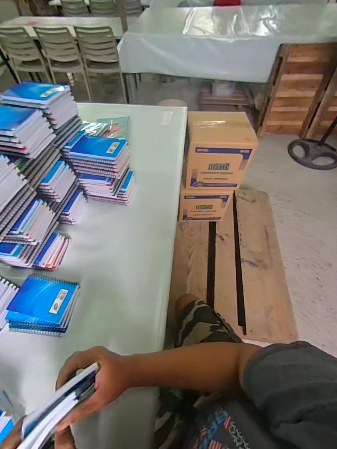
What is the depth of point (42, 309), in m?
0.41
